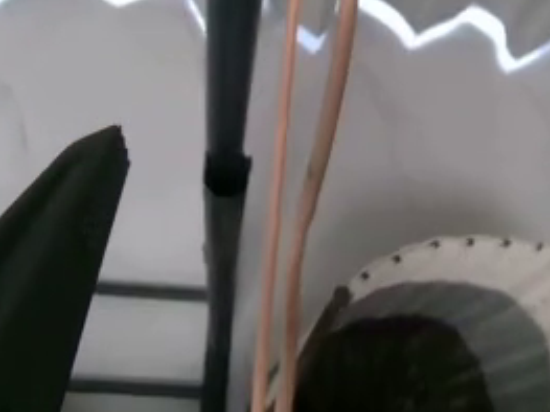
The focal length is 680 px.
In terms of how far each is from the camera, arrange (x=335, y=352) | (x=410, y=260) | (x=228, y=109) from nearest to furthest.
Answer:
(x=228, y=109)
(x=410, y=260)
(x=335, y=352)

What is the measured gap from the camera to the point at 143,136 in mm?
1149

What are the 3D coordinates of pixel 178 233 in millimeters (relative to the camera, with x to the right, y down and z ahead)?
(-155, 41, 1106)

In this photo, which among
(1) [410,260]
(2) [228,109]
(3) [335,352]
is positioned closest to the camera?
(2) [228,109]

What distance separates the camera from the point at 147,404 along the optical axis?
102.7 centimetres

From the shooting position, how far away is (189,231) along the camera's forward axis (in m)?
1.11

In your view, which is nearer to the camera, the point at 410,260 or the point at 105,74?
the point at 410,260

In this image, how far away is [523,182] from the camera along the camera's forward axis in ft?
3.90

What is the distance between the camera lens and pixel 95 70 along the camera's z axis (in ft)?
3.84

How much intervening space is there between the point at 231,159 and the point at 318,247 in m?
0.78

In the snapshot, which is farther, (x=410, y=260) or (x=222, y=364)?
(x=222, y=364)

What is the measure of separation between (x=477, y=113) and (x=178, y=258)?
593mm

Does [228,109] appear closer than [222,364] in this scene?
Yes

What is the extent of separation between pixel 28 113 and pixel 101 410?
491 mm

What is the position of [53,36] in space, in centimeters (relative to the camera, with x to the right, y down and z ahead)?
(-38.5, -29.5, 118.1)

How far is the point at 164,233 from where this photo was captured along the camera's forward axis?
110.4 centimetres

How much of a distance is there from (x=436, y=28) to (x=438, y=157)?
0.830 feet

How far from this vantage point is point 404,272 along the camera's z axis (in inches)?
28.06

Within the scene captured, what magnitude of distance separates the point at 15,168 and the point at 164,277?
300 millimetres

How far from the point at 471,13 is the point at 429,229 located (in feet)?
1.35

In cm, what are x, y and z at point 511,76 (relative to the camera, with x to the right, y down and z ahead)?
(44.6, -24.8, 124.8)

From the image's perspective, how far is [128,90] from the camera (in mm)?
1168

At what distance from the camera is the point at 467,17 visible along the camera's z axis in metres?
1.22
